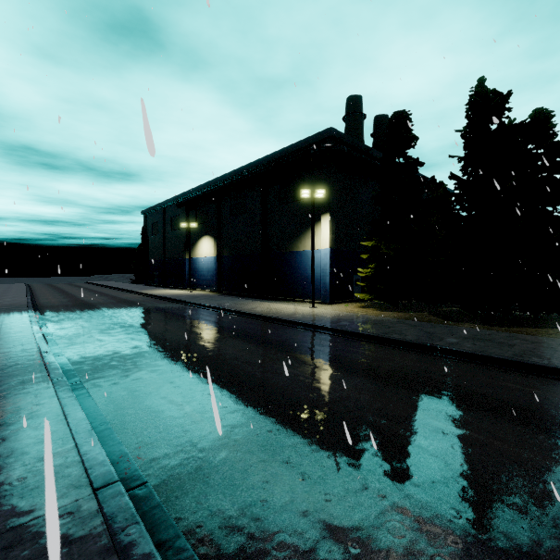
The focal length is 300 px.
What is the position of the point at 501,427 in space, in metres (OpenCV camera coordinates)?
(4.74, 3.15, 6.30)

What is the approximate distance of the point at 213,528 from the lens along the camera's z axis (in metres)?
3.96

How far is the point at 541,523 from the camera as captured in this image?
154 inches

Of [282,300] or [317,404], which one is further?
[282,300]

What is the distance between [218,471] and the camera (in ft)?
16.6

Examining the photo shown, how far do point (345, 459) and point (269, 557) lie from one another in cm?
219

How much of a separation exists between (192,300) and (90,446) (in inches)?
1006

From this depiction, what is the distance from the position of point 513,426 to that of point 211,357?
925cm

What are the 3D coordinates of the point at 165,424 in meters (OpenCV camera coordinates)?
(-2.51, 3.17, 6.60)

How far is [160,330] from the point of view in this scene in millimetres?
16602

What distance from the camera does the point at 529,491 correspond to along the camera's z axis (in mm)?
4471

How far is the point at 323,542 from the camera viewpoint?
371 cm

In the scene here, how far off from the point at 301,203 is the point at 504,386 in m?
24.8

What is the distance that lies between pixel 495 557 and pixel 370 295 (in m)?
22.4

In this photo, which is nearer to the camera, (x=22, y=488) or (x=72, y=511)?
(x=72, y=511)

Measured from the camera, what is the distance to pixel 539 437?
5897mm

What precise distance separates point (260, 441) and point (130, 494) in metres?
2.30

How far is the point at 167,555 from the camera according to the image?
352 cm

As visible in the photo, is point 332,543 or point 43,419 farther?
point 43,419

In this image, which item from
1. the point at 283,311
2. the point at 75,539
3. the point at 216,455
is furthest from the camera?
the point at 283,311

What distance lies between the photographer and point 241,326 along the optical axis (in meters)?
17.8

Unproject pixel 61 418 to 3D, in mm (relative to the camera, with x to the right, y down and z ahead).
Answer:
(-4575, 2914, 6365)

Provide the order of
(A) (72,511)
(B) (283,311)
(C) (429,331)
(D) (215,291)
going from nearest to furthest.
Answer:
(A) (72,511) < (C) (429,331) < (B) (283,311) < (D) (215,291)
